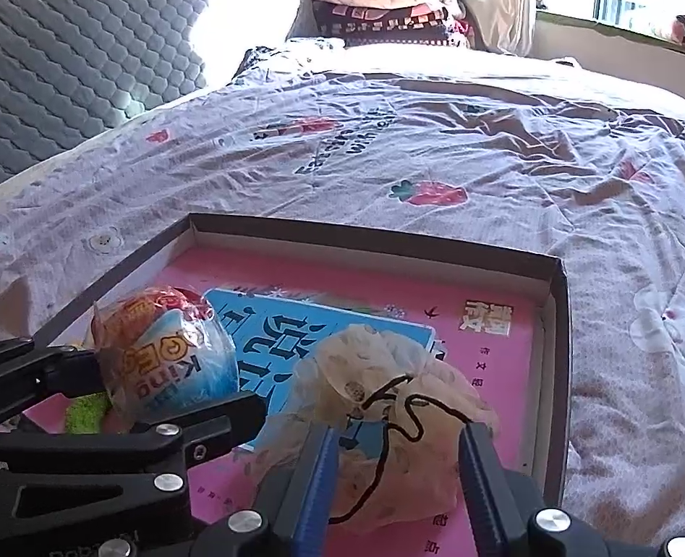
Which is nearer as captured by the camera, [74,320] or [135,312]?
[135,312]

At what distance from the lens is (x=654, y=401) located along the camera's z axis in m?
0.193

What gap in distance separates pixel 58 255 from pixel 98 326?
27.4cm

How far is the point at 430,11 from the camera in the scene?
1.599 m

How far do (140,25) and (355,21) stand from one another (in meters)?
1.067

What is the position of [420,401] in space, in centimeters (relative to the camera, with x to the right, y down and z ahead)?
(2.8, 4.4, 15.3)

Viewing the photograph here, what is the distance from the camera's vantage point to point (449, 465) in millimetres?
150

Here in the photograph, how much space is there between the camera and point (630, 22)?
2.407m

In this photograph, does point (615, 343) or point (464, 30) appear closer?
point (615, 343)

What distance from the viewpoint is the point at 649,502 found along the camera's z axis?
0.145 meters

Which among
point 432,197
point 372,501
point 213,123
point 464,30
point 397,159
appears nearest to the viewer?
point 372,501

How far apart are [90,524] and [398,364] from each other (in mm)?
125

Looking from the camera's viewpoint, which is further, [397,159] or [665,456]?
[397,159]

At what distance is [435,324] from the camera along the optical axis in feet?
0.867

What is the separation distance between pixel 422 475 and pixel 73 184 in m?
0.609

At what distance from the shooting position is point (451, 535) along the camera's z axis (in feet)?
0.482

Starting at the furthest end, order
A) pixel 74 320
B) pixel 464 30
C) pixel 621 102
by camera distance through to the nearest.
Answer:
pixel 464 30, pixel 621 102, pixel 74 320

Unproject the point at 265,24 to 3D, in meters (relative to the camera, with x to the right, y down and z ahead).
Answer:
(-0.293, -0.894, 1.367)

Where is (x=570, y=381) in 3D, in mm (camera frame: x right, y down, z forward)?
(99, 44, 172)

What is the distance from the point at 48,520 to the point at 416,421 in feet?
0.398

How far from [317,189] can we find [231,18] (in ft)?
3.587

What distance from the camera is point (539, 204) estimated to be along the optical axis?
1.330 ft

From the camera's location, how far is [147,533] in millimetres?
82
